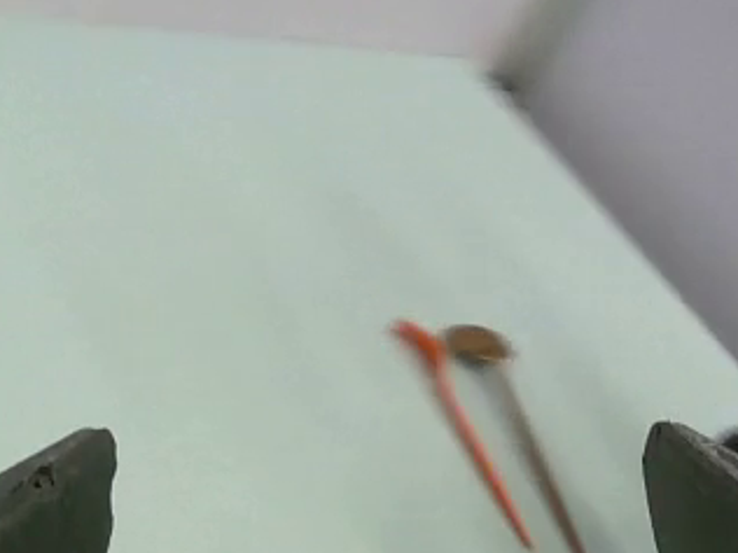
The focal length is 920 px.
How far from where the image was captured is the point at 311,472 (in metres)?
0.511

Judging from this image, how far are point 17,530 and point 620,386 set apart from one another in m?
0.637

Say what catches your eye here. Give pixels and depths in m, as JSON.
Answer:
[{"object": "distant utensils", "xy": [552, 491], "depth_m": 0.586}]

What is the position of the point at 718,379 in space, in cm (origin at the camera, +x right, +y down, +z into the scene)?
(29.9, 8.8, 77.0)

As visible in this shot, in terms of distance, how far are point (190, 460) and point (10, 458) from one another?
91mm

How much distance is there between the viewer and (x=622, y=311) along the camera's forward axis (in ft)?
2.544

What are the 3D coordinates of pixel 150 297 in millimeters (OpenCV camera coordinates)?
(-131, 13, 552)

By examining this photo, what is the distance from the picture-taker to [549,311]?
2.389 ft

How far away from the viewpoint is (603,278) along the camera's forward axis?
799 millimetres

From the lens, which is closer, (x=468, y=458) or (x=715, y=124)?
(x=468, y=458)

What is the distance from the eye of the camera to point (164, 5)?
2.532ft

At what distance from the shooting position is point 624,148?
0.992 m

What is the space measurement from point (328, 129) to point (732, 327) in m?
0.454

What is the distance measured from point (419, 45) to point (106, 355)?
57.3 cm

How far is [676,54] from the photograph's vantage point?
37.05 inches

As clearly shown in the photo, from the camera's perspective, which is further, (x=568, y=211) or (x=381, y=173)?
(x=568, y=211)

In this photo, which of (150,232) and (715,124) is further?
(715,124)

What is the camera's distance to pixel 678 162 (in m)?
0.943
